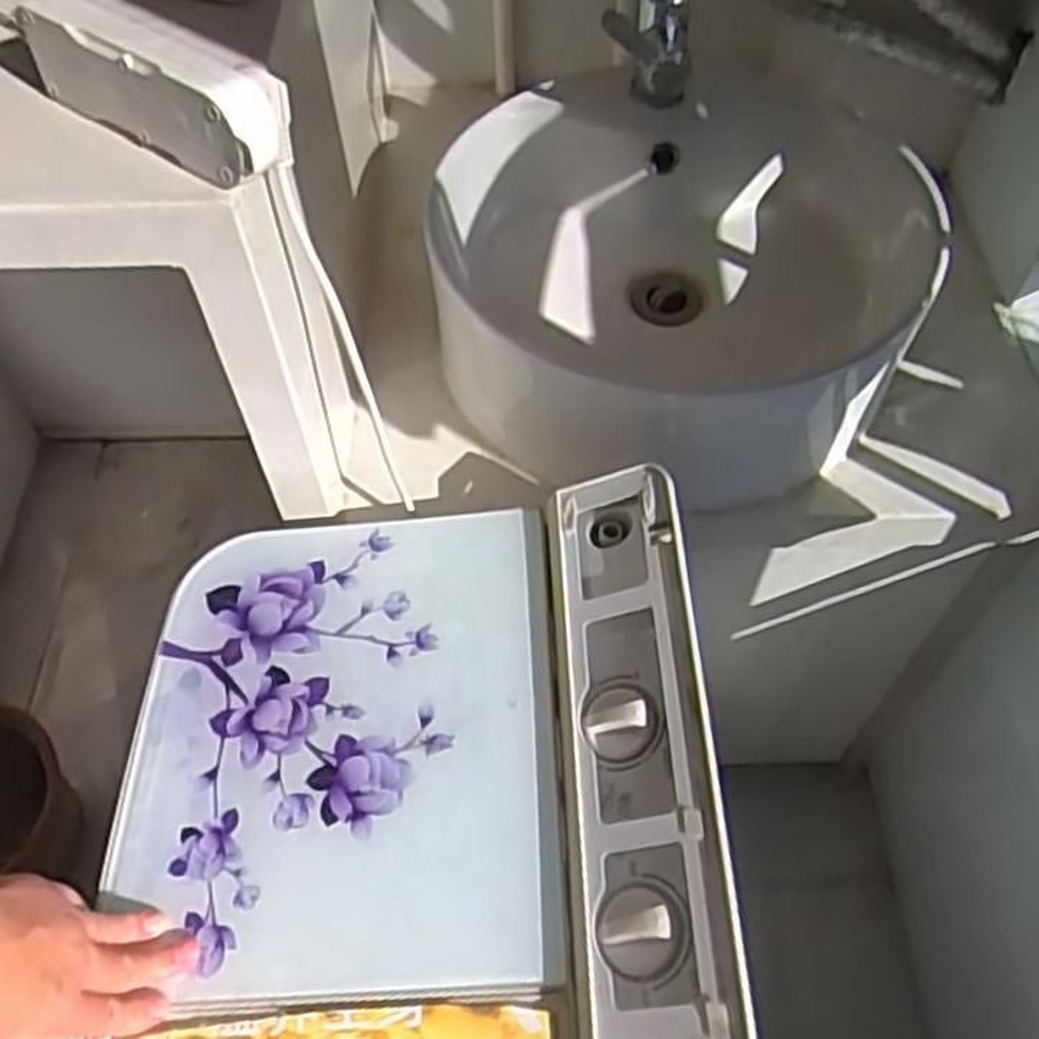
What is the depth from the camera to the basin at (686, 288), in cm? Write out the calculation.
Edge pixels: (426, 256), (950, 256)
Physical size across the line of sight: about 42.3 cm
Apparent size = 950 - 426 = 524 px
Focal length: about 960 px
Distance = focal length * physical size / apparent size = 960 * 42.3 / 524 = 77.5 cm
